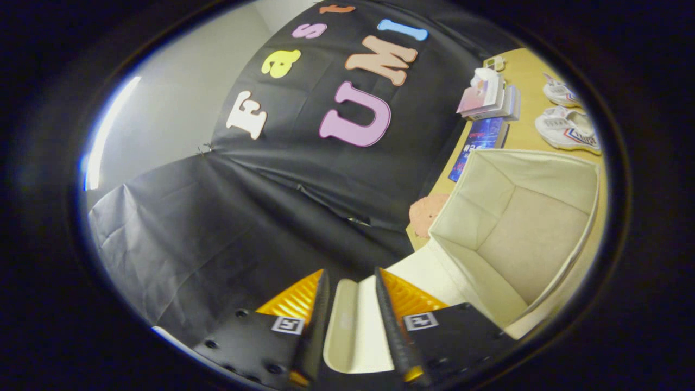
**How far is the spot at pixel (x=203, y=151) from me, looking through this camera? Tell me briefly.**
Relative to the camera, the spot at pixel (x=203, y=151) sits at a depth of 82.2 cm.

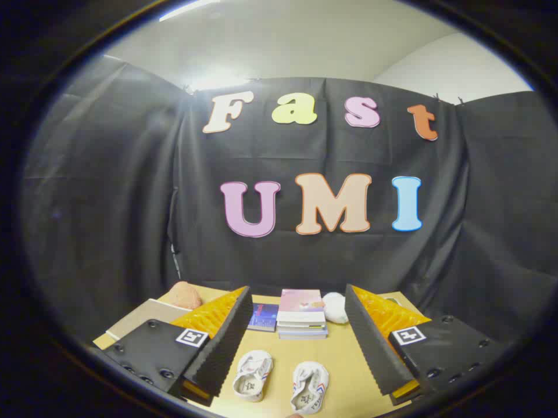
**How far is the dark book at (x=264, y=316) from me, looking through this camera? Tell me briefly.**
Relative to the camera, the dark book at (x=264, y=316) sits at a depth of 59.6 cm.

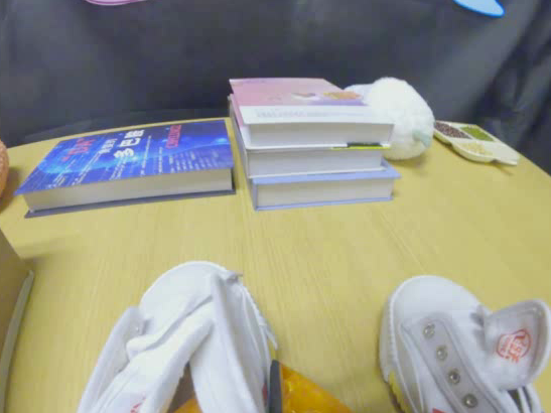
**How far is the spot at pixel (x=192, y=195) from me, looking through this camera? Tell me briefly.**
Relative to the camera, the spot at pixel (x=192, y=195) sits at a depth of 36.2 cm.

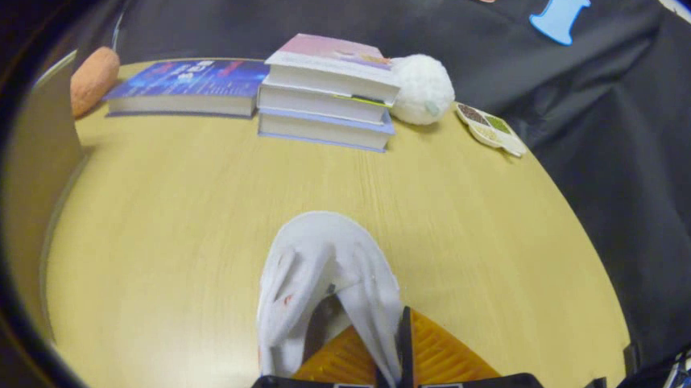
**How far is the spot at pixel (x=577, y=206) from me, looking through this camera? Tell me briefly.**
Relative to the camera, the spot at pixel (x=577, y=206) sits at a depth of 68.9 cm.

